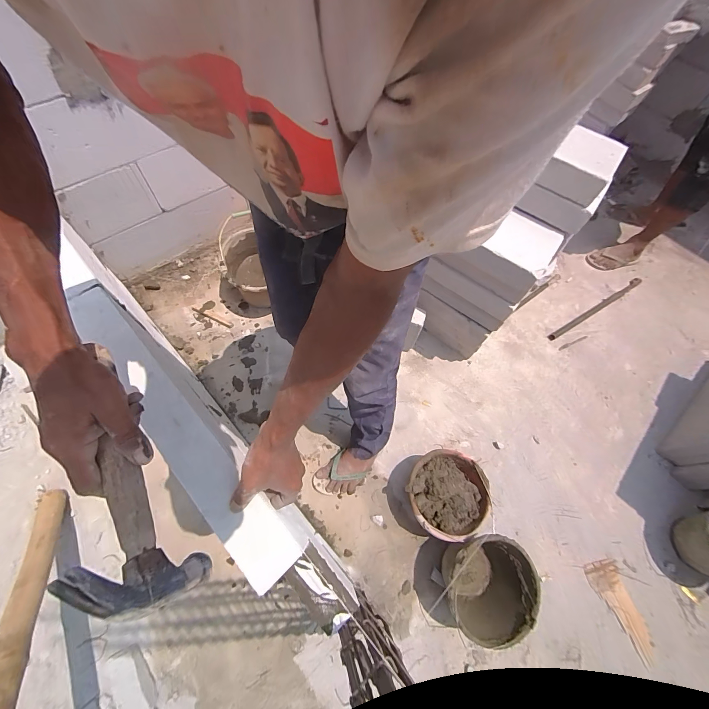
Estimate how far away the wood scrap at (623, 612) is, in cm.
98.5
